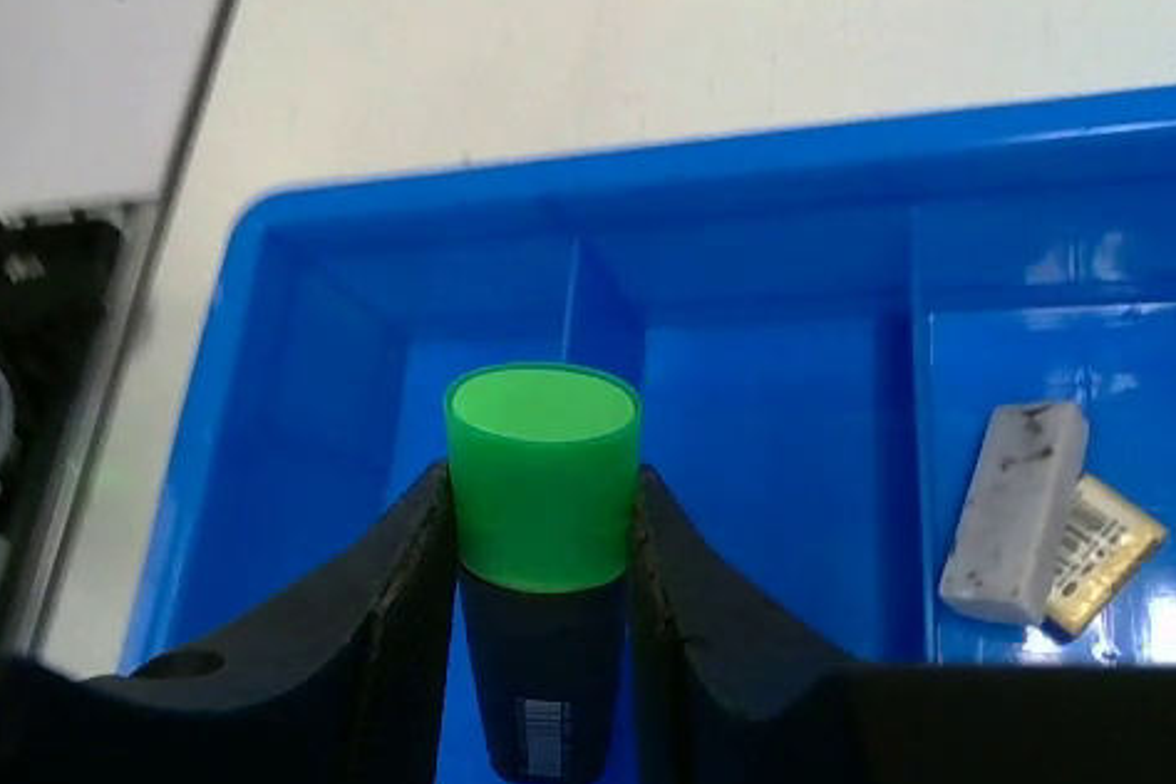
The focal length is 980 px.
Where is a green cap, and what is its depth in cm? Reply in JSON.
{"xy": [544, 437], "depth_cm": 12.4}
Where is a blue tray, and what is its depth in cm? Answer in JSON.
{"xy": [819, 301], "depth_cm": 26.7}
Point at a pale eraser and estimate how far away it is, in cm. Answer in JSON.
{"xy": [1035, 445], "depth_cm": 22.9}
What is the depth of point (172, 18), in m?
0.440
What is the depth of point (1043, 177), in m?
0.203
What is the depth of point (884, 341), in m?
0.271
